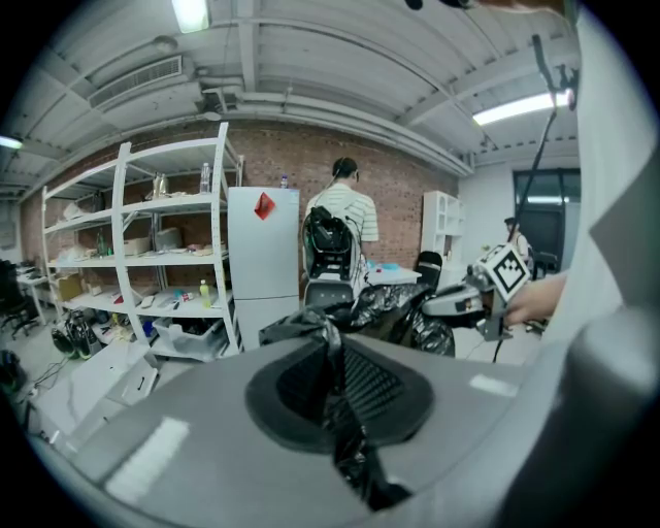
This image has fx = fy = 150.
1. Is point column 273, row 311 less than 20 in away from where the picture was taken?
no
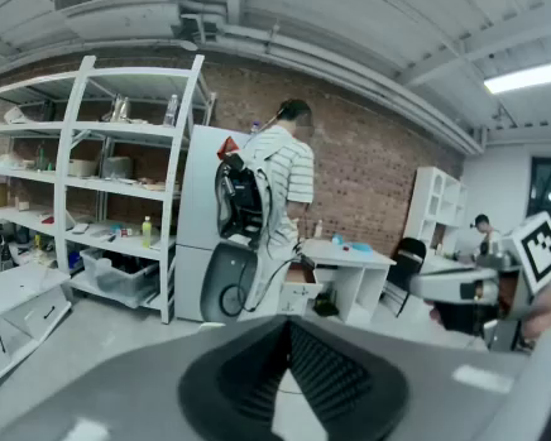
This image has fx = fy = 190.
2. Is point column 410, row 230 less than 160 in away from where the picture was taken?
yes
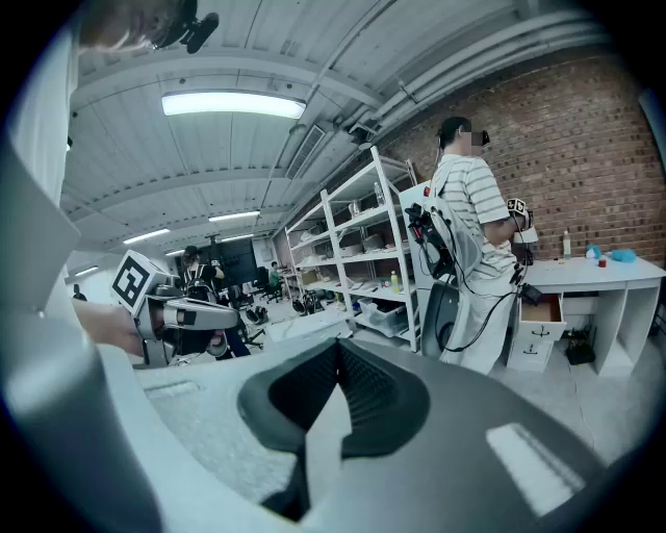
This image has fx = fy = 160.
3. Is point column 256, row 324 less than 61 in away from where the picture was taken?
no
